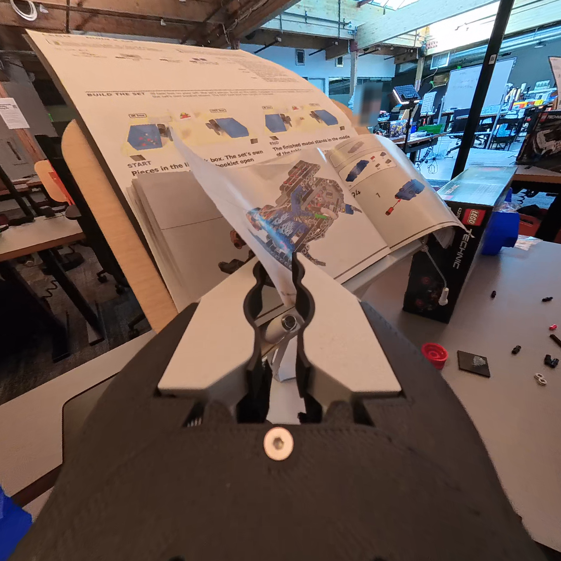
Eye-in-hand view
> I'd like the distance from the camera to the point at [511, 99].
4227 mm
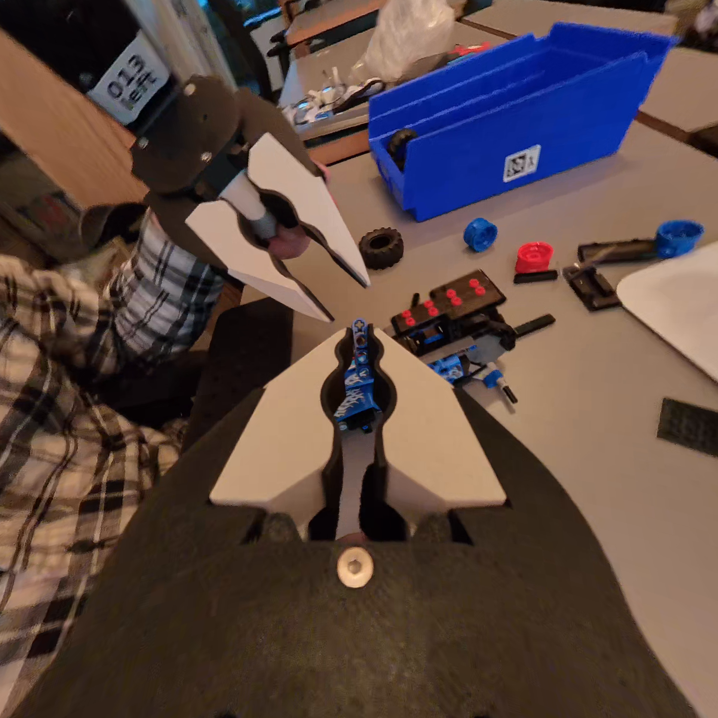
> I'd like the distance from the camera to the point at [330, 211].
162 mm
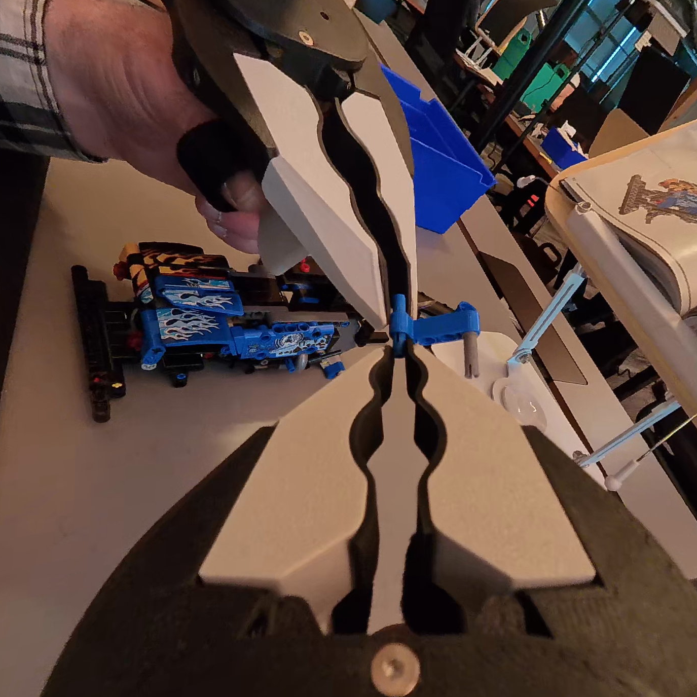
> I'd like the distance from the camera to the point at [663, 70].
1595 mm
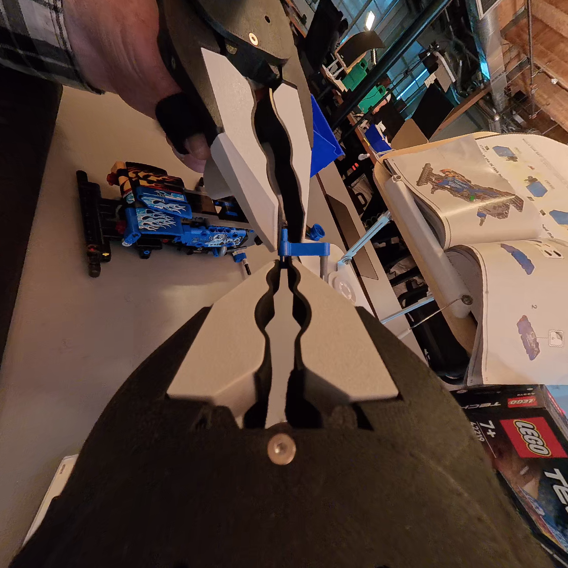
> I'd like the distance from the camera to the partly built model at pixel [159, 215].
198 mm
